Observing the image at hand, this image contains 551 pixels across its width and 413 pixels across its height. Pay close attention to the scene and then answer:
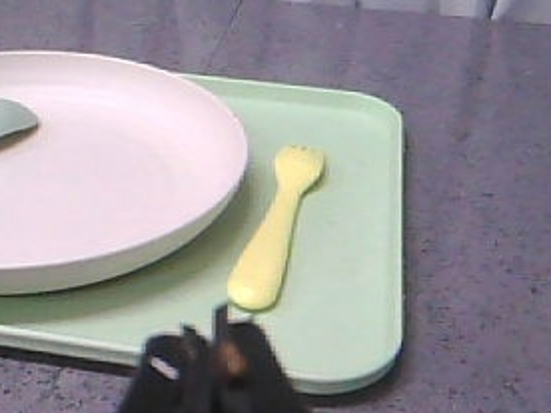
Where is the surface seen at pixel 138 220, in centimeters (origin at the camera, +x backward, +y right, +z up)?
(-47.1, -6.6, -0.7)

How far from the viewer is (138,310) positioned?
0.414 m

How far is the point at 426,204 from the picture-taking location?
51.4cm

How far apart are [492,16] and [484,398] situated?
0.458m

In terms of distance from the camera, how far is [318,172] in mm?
515

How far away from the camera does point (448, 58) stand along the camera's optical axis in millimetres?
695

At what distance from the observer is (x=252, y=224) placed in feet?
1.571

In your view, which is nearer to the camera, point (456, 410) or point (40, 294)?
point (456, 410)

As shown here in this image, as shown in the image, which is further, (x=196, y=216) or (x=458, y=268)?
(x=458, y=268)

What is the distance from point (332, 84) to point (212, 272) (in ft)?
0.771

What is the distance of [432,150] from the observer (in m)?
0.566

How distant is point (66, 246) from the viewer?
446mm

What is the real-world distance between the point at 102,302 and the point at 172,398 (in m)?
0.329

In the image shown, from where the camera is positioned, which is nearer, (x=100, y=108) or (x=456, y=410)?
(x=456, y=410)

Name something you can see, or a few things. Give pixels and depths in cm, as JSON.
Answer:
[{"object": "yellow fork", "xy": [276, 230], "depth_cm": 46.6}, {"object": "cream plate", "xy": [78, 182], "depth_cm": 49.5}]

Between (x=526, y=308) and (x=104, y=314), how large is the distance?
0.182 metres

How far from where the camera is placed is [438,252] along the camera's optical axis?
0.476 meters

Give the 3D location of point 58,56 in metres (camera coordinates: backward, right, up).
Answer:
(-0.571, -0.128, 0.089)
